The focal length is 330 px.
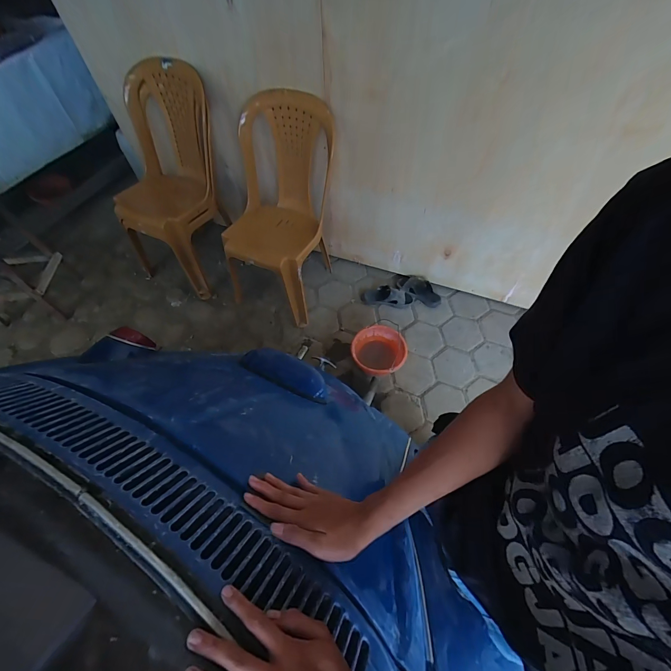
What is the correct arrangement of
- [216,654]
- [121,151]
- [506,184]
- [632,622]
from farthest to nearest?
[121,151] → [506,184] → [216,654] → [632,622]

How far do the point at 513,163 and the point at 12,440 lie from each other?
132.0 centimetres

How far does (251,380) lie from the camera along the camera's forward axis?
749mm

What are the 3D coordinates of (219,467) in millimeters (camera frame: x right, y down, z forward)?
(-163, 187, 462)

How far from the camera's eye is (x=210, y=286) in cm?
175.0

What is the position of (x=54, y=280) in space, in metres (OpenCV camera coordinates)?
(-1.513, -0.294, 1.759)

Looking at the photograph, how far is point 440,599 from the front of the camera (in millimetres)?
608

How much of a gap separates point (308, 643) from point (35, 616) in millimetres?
355

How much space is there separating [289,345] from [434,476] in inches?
51.11

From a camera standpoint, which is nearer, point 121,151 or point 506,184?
point 506,184

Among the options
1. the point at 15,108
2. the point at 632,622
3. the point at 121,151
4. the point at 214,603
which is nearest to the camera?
the point at 632,622

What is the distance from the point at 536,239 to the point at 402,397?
0.855 metres

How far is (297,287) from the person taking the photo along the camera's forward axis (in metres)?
1.497

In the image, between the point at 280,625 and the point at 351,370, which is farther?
the point at 351,370

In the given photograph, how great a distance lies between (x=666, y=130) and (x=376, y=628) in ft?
4.921

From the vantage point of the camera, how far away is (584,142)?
1.004 metres

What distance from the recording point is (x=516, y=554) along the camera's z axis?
0.346 metres

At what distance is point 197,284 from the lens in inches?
65.99

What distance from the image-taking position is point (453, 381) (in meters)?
1.496

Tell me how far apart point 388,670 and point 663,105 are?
1516 mm

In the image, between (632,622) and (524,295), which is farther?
(524,295)

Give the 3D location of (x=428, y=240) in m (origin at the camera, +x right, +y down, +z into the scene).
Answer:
(0.432, -0.442, 1.519)

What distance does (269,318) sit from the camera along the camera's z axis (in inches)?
68.50
